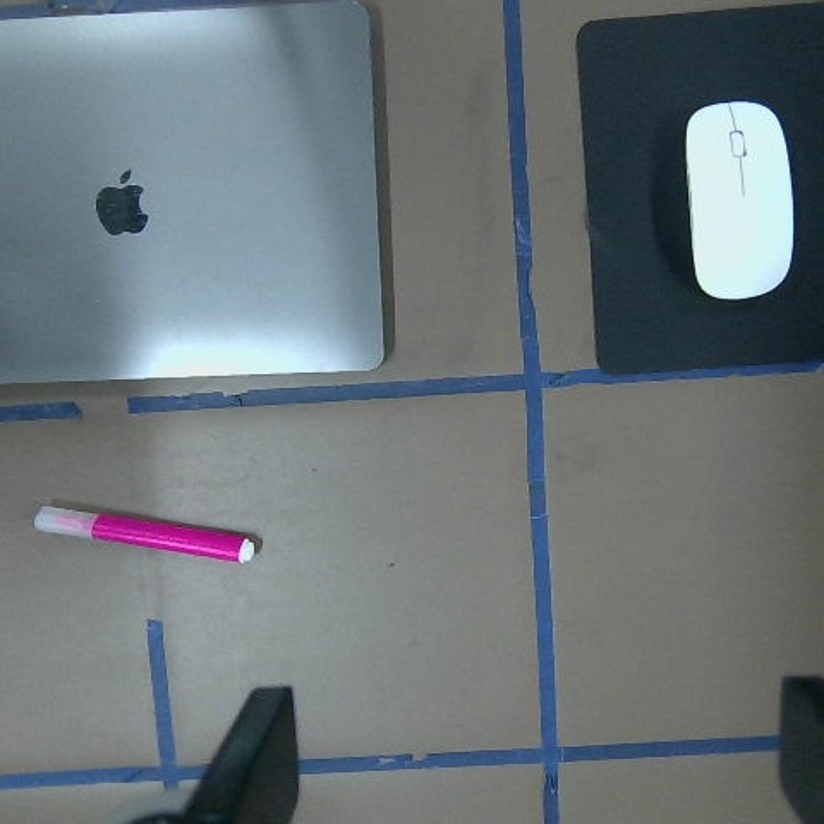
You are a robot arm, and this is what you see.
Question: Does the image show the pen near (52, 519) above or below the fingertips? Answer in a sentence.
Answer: In the image, the pen near (52, 519) is above the fingertips.

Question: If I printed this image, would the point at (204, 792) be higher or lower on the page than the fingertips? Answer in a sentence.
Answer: In the image, the point at (204, 792) appears lower than the fingertips.

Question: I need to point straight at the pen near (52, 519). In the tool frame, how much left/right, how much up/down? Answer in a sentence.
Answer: To center the pen near (52, 519) on the tool axis, the gripper moves 27.8 cm left and 4.0 cm down.

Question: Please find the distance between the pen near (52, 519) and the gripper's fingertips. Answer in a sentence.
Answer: The separation between the fingertips and the pen near (52, 519) measures 43.9 cm.

